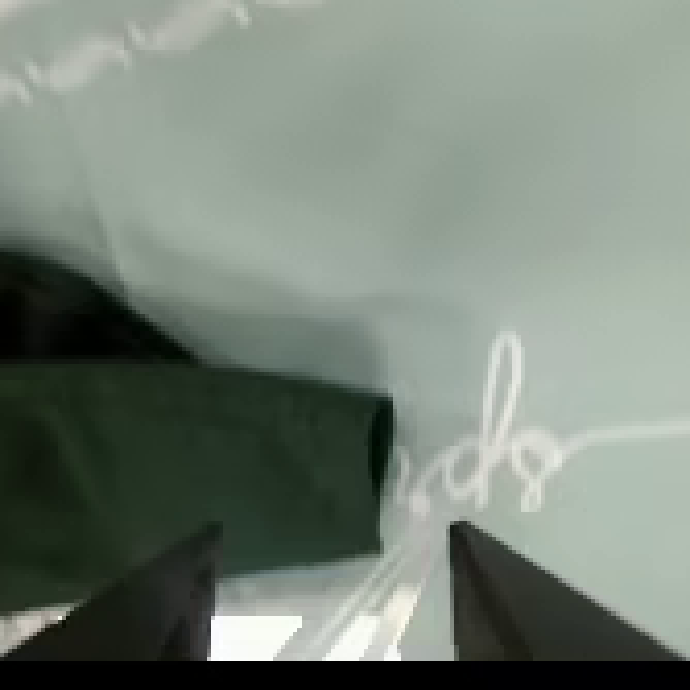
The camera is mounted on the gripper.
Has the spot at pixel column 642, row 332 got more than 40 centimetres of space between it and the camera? no
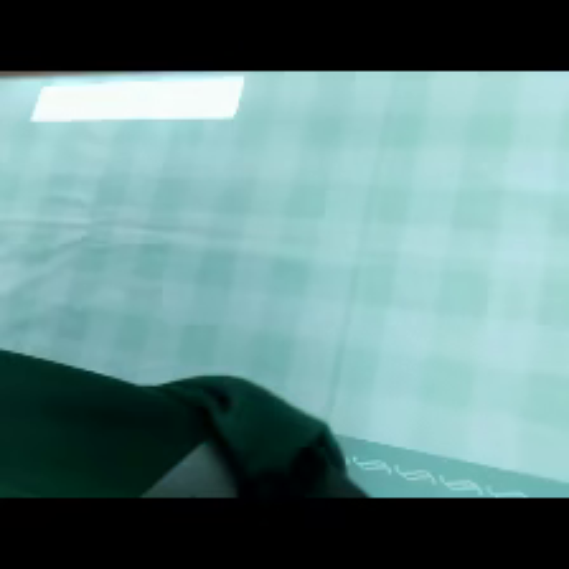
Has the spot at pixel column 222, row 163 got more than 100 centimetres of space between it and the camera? no
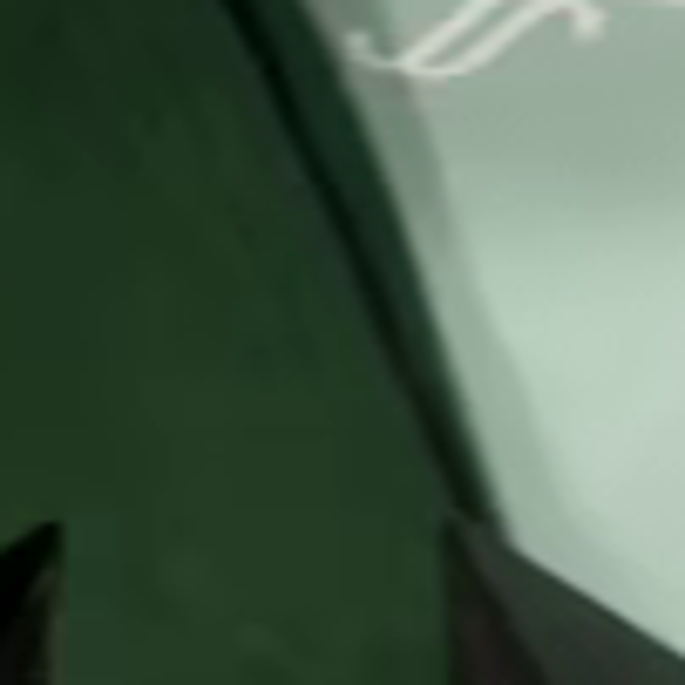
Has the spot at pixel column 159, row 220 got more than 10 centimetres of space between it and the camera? yes
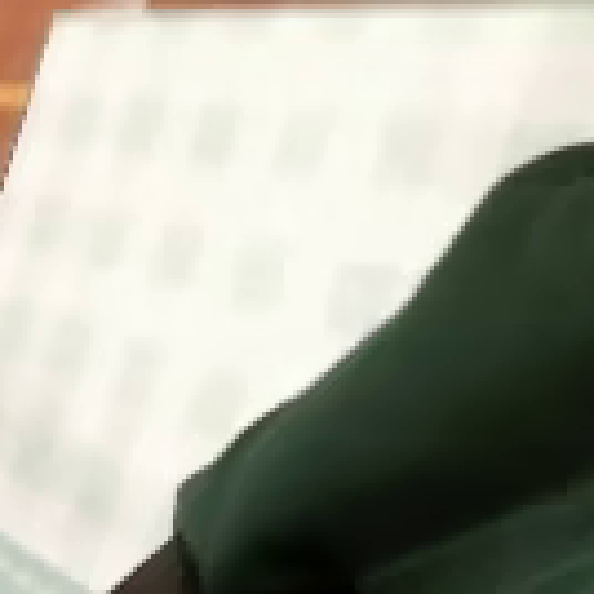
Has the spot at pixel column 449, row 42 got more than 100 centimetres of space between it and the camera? no
